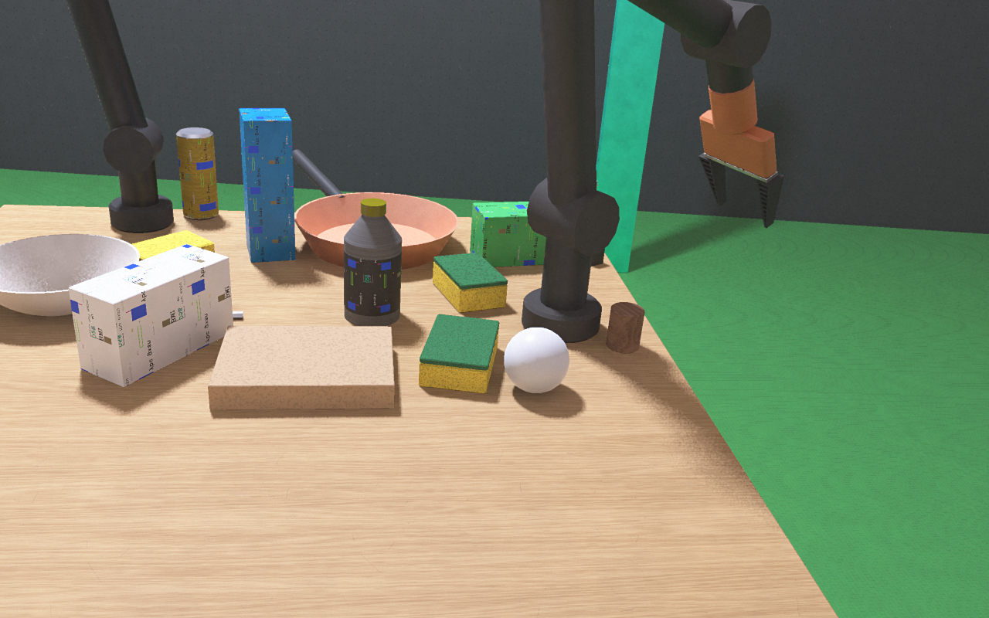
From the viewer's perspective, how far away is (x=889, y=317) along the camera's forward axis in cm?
345.0

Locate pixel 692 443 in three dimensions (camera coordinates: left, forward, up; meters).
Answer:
(-0.198, 0.860, -0.134)

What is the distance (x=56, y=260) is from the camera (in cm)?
109.4

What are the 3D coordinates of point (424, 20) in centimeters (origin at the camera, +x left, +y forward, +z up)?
(33.1, 407.0, 136.8)

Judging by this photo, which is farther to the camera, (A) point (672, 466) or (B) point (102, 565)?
(A) point (672, 466)

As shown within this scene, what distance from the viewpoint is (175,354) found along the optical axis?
928 millimetres

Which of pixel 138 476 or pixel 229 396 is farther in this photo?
pixel 229 396

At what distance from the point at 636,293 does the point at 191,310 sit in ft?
8.89

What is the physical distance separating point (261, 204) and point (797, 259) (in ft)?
10.88

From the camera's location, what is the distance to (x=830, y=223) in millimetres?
4515

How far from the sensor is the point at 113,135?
1203 mm

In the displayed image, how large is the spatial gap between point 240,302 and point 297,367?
23.5 centimetres

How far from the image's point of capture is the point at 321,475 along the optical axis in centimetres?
76.8

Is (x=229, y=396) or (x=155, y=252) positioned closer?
(x=229, y=396)

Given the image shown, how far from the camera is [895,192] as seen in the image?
14.585 ft

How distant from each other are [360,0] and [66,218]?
303.1 cm

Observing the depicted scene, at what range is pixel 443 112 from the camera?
167.50 inches
